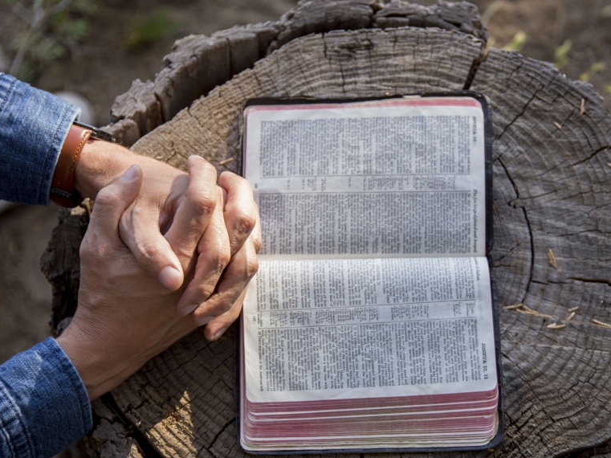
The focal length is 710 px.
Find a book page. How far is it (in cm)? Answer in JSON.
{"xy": [368, 329], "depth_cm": 46.6}
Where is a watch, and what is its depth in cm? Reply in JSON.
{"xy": [71, 162], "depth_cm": 47.2}
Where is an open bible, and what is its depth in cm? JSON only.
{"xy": [369, 278], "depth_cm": 47.2}
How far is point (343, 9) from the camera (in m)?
0.526
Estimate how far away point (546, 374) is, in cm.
46.6
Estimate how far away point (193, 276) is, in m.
0.433
